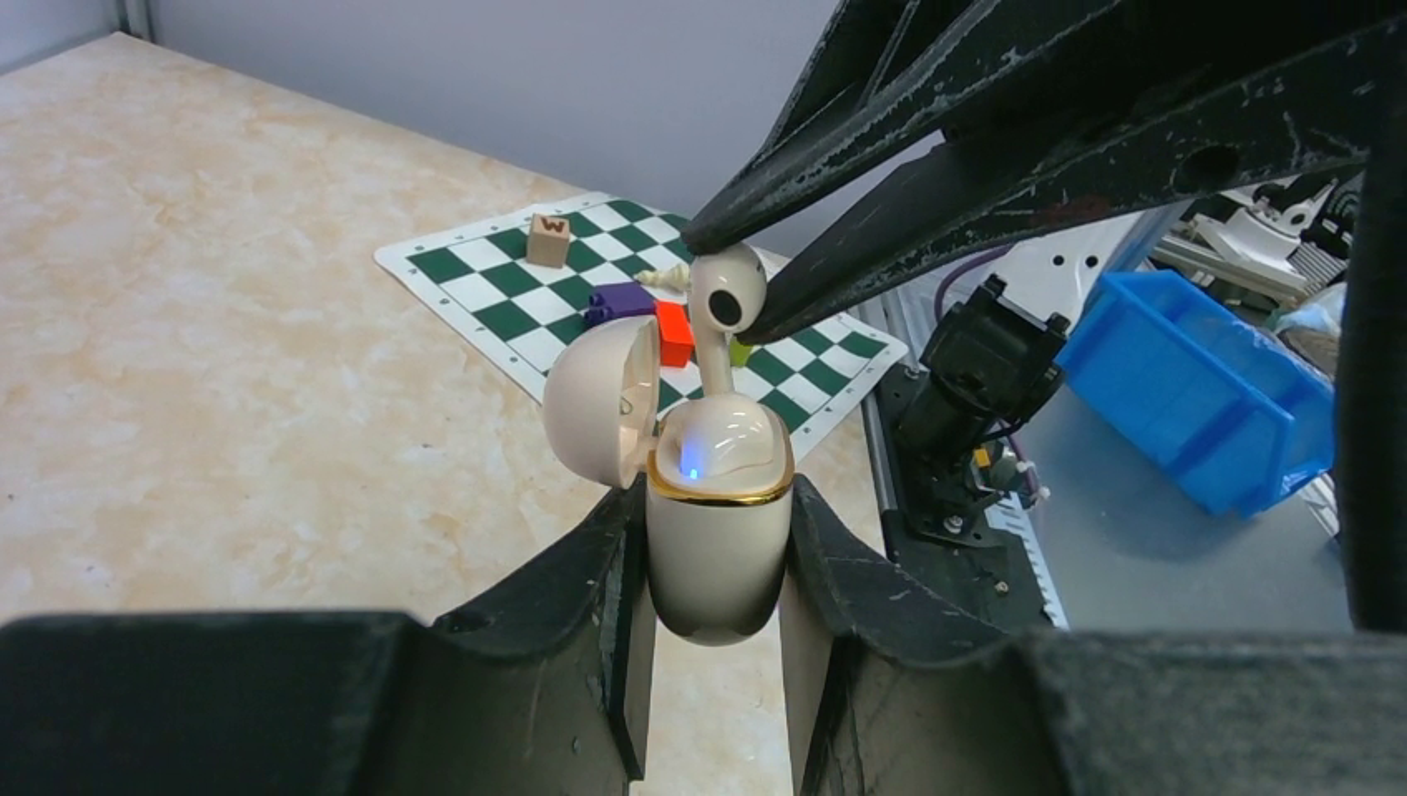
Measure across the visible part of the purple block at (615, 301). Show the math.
Actual size ≈ 5.2 cm
Opposite edges: (584, 309), (650, 294)
Size in the image = √((650 - 584)² + (309 - 294)²) = 68 px
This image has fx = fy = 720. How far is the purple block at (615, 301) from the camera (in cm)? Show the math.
Distance = focal length × actual size / size in the image = 720 × 5.2 / 68 = 55.1 cm
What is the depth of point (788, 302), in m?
0.129
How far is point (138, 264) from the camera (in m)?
0.447
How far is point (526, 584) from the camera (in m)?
0.087
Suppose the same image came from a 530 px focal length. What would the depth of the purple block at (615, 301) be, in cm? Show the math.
Distance = focal length × actual size / size in the image = 530 × 5.2 / 68 = 40.5 cm
